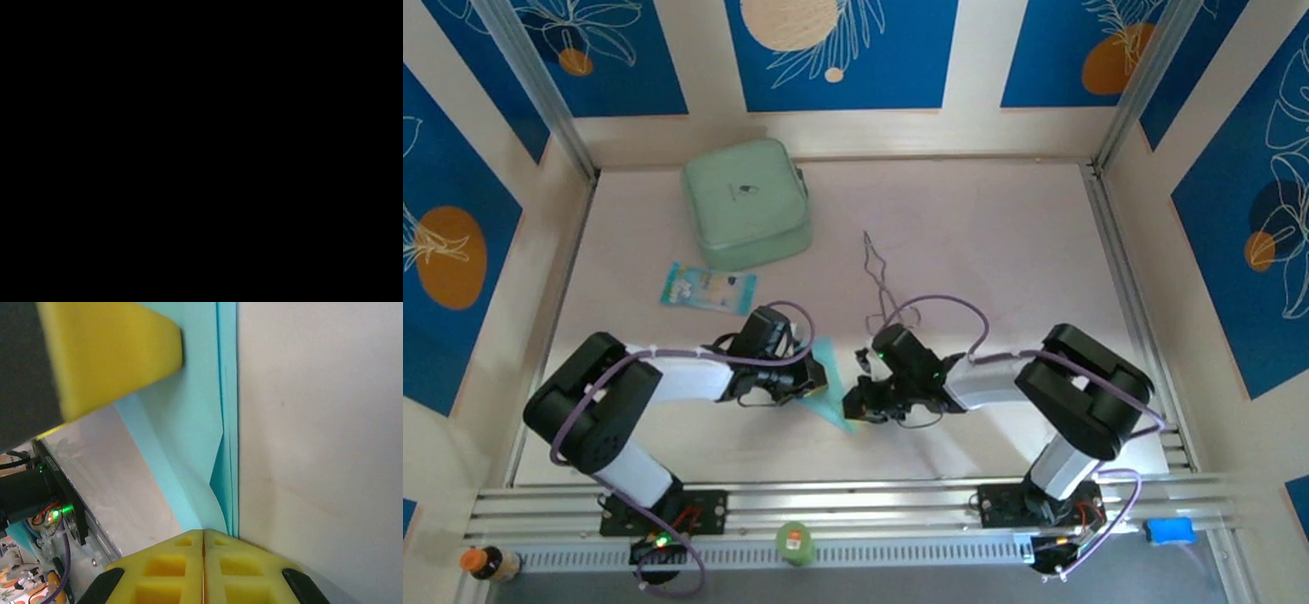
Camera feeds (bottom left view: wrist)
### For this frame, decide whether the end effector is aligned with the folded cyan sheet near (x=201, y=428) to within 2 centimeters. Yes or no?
No.

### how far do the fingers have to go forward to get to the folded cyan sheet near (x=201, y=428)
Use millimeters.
11

